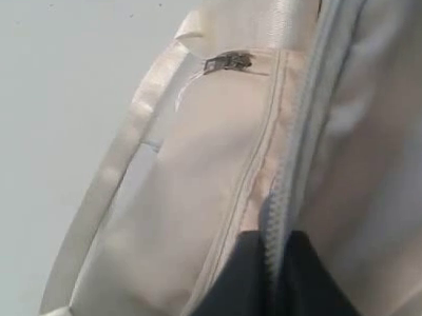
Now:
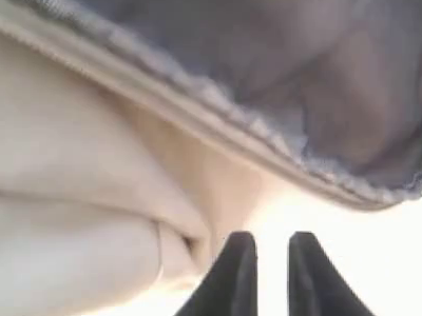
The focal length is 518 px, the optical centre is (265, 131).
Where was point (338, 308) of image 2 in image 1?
on the gripper
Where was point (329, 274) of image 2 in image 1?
on the gripper
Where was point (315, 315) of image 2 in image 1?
on the gripper
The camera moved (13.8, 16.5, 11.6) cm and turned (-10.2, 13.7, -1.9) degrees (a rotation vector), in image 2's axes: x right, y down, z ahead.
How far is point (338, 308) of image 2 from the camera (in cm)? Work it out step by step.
In image 1: it moves with the camera, so can't triangulate
Depth: about 8.3 cm
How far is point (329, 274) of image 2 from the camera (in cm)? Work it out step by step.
In image 1: it moves with the camera, so can't triangulate
Depth: about 9.7 cm
